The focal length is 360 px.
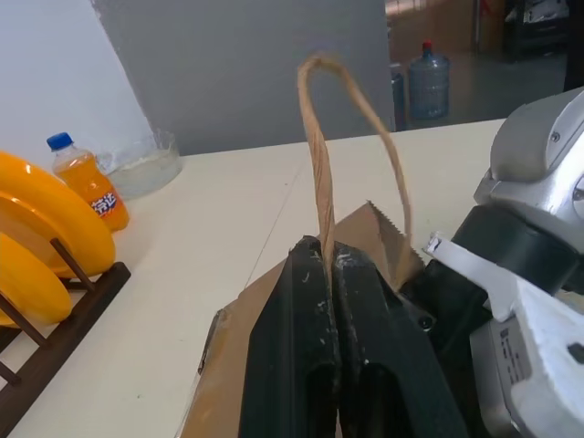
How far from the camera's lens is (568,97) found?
0.15 metres

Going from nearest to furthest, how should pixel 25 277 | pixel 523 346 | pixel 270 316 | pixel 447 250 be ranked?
pixel 270 316 < pixel 523 346 < pixel 447 250 < pixel 25 277

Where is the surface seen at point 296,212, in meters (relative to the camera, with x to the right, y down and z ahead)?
(0.006, -0.014, 0.463)

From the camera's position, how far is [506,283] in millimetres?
133

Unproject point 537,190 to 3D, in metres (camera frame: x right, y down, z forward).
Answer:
(0.108, -0.014, 0.156)

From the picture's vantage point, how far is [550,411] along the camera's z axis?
0.10m

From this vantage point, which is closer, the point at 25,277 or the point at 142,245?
the point at 25,277

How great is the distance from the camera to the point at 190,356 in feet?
1.07

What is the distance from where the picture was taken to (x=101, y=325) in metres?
0.38

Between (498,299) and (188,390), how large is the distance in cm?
25.8

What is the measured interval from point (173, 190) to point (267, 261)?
290 millimetres

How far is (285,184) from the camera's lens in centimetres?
52.8

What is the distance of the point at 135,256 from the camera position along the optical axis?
1.552 feet

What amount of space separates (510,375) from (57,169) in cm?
53.4

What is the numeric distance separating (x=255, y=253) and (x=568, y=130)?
12.69 inches

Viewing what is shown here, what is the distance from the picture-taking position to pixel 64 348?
0.35 m

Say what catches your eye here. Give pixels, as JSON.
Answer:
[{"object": "cord handle", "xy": [319, 137]}]

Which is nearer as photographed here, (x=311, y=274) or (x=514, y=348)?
(x=311, y=274)
